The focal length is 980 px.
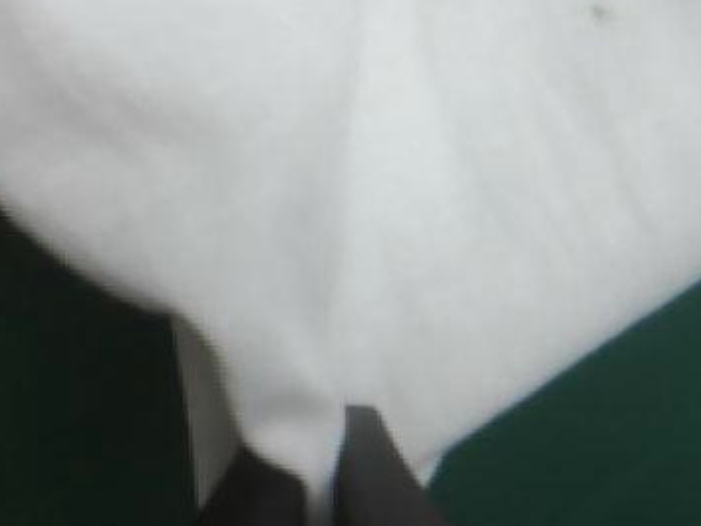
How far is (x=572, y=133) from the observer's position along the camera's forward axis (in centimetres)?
14.0

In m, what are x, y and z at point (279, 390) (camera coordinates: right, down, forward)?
(-0.009, 0.016, 0.121)

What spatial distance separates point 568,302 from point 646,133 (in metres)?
0.027

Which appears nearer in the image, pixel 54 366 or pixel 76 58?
pixel 76 58

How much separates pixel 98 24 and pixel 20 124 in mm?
16

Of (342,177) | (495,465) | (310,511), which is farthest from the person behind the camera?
(495,465)

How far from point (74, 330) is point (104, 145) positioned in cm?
3.3

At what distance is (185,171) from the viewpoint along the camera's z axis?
12.3 cm

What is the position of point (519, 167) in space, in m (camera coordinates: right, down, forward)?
(0.024, -0.013, 0.139)

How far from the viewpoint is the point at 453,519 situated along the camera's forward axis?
0.164m

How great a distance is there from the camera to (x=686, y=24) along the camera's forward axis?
0.141 metres

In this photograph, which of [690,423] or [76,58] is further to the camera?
[690,423]

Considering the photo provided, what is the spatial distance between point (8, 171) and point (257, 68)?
34mm

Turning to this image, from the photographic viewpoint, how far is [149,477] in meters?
0.152

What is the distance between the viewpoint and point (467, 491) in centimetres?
16.3

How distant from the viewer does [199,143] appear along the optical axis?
123 millimetres

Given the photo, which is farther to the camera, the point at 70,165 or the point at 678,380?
the point at 678,380

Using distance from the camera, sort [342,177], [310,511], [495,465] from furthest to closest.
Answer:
[495,465] > [342,177] > [310,511]

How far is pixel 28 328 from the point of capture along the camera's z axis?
0.140 m

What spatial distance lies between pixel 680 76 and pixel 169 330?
0.082 m

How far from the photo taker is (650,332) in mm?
158

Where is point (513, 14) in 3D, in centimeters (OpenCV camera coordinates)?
(2.3, -3.5, 13.6)

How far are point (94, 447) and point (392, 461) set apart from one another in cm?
6.4
